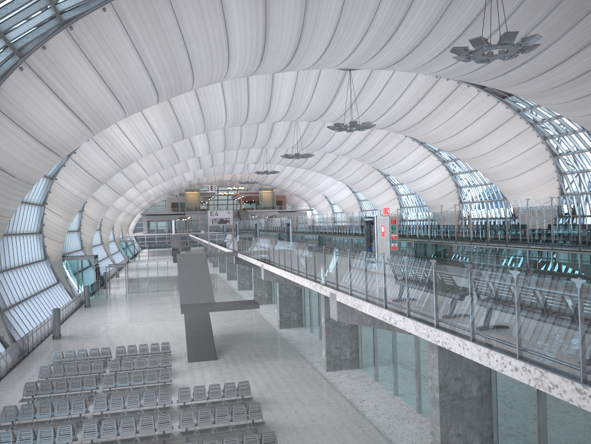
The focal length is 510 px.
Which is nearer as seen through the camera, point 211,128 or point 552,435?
point 552,435

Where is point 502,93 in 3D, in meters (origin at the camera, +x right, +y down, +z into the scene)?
(18.33, -11.32, 45.33)

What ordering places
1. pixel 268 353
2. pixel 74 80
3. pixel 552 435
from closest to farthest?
1. pixel 552 435
2. pixel 74 80
3. pixel 268 353

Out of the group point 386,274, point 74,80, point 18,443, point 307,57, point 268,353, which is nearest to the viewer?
point 386,274

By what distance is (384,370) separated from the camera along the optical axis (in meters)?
20.8

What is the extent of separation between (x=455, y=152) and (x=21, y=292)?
43100mm

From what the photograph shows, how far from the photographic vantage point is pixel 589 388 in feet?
16.7

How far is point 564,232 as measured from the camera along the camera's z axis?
1362 centimetres

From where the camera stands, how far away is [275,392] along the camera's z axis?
20204 mm

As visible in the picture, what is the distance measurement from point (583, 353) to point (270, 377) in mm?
18316

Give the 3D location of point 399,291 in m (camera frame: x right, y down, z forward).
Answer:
(1.87, 1.24, 9.19)

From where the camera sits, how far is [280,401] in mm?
19208

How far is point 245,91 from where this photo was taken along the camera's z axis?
42.8 metres

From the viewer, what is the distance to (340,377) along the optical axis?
22.2 metres

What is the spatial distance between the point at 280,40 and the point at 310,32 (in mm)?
1697

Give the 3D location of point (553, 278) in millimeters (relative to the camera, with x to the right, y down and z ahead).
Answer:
(2774, 604, 5498)

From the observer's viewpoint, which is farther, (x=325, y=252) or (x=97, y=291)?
(x=97, y=291)

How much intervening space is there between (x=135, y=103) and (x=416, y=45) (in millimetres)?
16784

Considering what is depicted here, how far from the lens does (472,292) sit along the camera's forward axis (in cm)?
698

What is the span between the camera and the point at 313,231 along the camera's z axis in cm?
3710

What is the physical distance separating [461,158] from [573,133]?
12610mm

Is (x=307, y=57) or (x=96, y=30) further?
(x=307, y=57)

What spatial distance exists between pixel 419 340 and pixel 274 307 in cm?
2439
